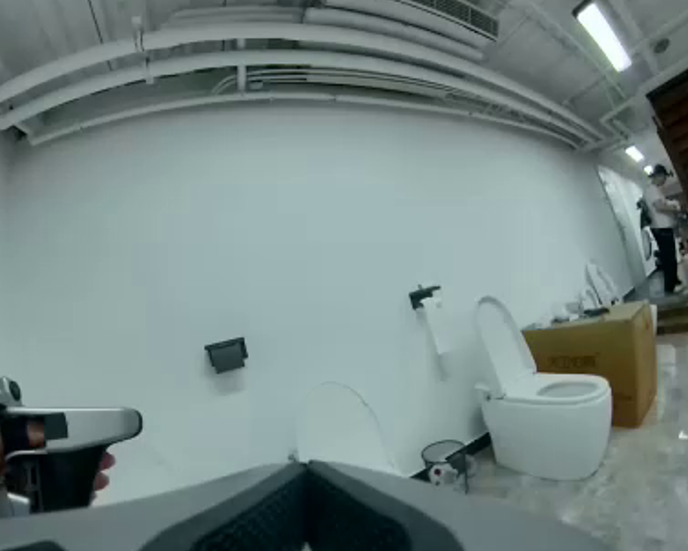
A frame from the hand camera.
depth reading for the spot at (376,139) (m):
1.84
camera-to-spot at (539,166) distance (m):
2.62
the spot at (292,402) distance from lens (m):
1.18
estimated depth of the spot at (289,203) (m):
1.47
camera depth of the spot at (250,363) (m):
1.17
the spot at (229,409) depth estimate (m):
1.07
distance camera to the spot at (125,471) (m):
0.80
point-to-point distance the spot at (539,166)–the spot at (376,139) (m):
1.98
